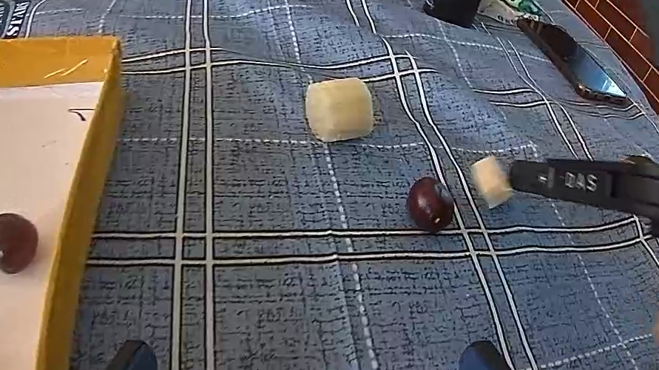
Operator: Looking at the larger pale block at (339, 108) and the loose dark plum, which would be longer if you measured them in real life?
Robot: the larger pale block
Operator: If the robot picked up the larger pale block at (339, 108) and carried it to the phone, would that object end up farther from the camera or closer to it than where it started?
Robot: farther
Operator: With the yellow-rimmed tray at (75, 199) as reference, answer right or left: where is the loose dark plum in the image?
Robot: right
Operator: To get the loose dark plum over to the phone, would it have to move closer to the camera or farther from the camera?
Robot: farther
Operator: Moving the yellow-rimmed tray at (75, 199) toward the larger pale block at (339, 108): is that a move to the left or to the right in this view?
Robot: right
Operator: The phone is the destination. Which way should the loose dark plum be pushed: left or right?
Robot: right
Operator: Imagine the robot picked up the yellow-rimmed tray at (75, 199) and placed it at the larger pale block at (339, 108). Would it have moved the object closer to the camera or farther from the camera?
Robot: farther
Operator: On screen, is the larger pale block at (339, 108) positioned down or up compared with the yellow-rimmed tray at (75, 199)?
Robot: up
